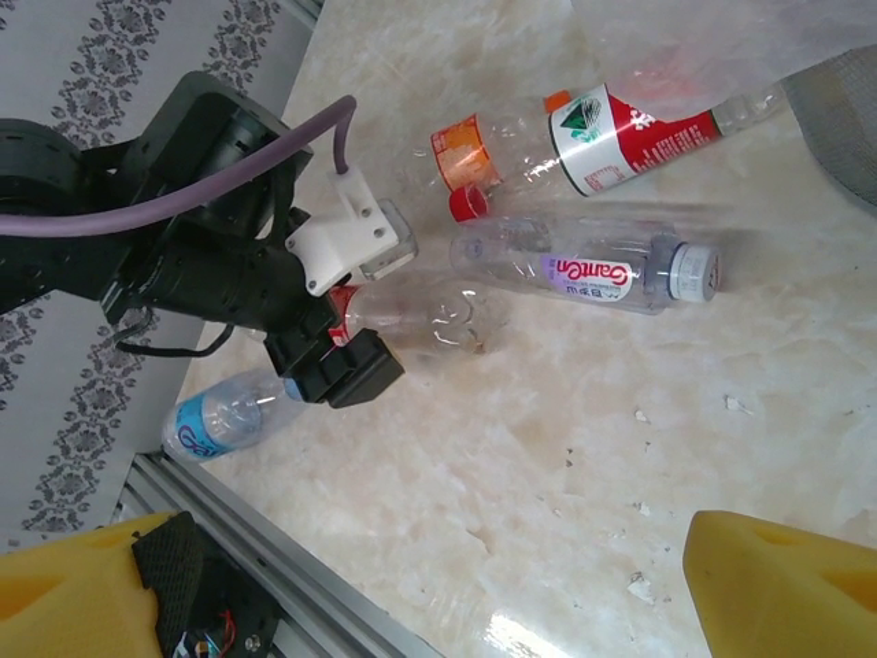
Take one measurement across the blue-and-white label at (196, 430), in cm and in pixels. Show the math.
True size ≈ 6.0 cm
Edge pixels: (183, 403), (209, 456)
Apparent size = sqrt((209 - 183)^2 + (456 - 403)^2) = 59 px
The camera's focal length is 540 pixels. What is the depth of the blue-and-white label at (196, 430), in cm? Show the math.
Depth = focal length * true size / apparent size = 540 * 6.0 / 59 = 54.9 cm
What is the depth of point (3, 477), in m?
0.659
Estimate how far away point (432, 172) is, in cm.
52.1
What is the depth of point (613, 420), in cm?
33.8
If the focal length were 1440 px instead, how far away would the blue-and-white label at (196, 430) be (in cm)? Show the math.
Depth = focal length * true size / apparent size = 1440 * 6.0 / 59 = 146.4 cm
